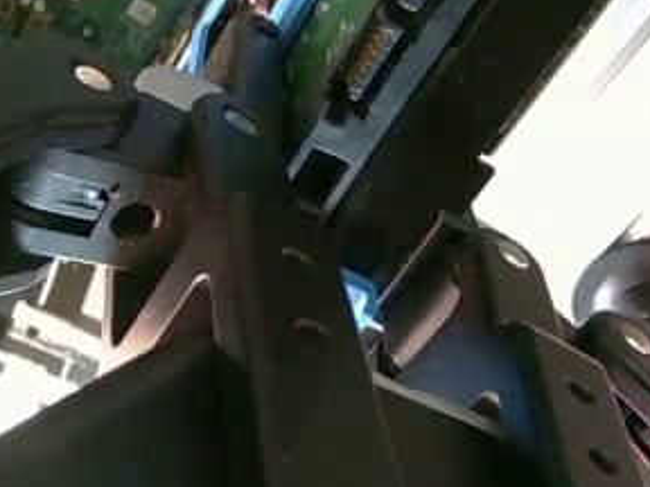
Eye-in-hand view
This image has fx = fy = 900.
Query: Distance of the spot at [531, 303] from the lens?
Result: 4.7 in
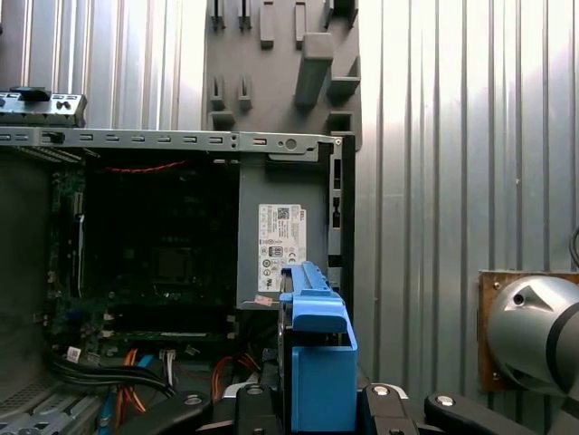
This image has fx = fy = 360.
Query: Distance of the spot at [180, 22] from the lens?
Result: 19.0 in
